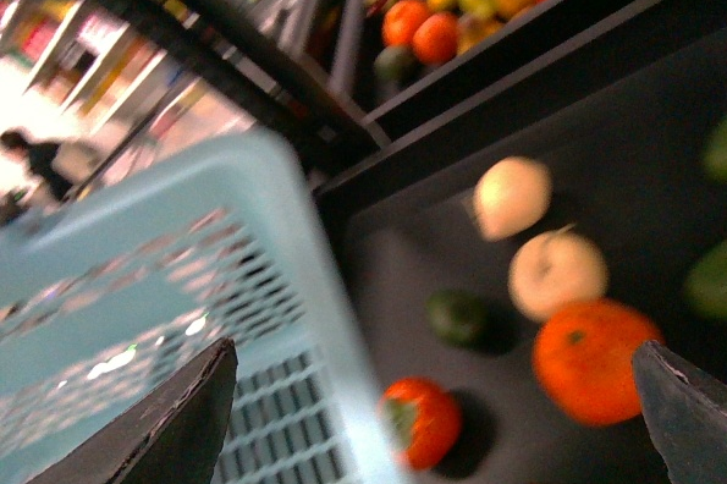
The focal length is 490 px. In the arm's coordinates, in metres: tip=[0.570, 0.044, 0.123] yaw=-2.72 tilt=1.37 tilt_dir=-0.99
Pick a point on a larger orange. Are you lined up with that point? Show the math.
Larger orange: pixel (584, 347)
Spot straight below the gripper: below the picture
Offset right in the picture ≈ -0.027 m
Offset up in the picture ≈ 0.147 m
Picture right, in the arm's axes = (cos(yaw), sin(yaw)) = (cos(-2.72), sin(-2.72)) = (-0.912, -0.409)
Picture up, in the arm's axes = (-sin(yaw), cos(yaw)) = (0.409, -0.912)
Move = offset right · picture right + offset up · picture up = -0.027 · (-0.912, -0.409) + 0.147 · (0.409, -0.912) = (0.085, -0.123) m
Target = tip + move = (0.570, 0.044) + (0.085, -0.123) = (0.655, -0.079) m
Length of the move = √(0.085² + (-0.123)²) = 0.150 m
Lined up (within 0.02 m)? 0.150 ≥ 0.02, so no
